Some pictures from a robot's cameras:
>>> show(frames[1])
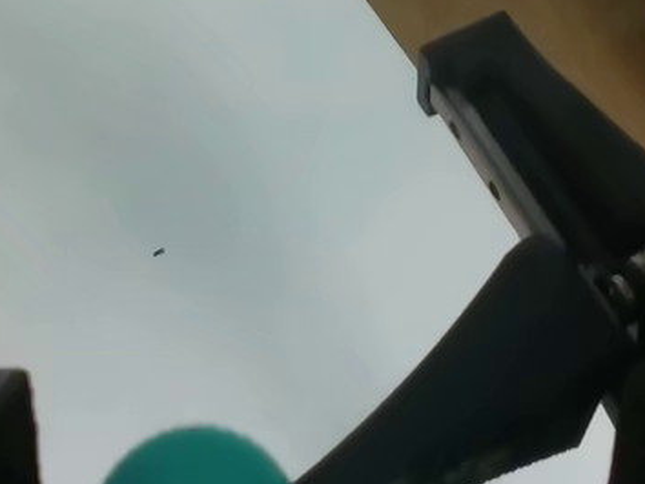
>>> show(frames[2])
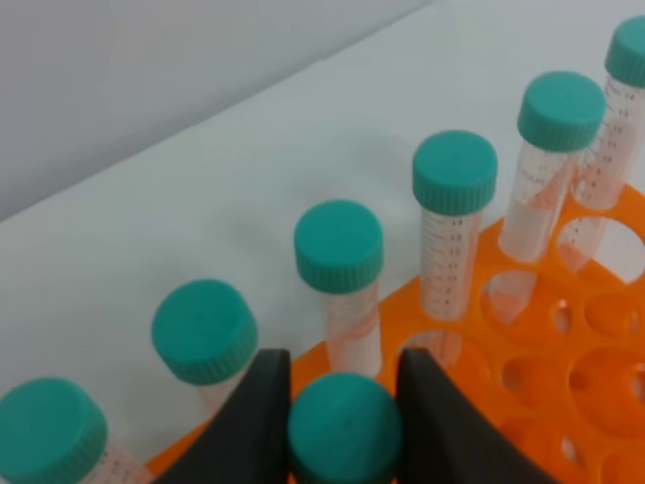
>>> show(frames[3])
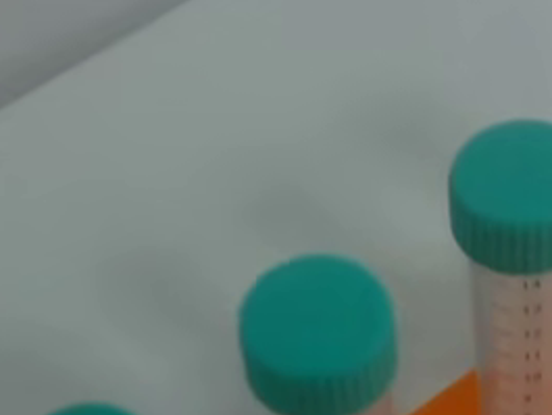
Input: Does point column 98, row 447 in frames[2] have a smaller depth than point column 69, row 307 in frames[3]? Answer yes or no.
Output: yes
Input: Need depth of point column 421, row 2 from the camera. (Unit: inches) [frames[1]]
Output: 104.5 inches
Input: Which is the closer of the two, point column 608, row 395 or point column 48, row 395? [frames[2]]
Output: point column 48, row 395
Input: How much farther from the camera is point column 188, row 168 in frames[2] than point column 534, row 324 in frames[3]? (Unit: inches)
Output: 5.3 inches
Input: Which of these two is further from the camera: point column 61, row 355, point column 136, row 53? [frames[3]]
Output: point column 136, row 53
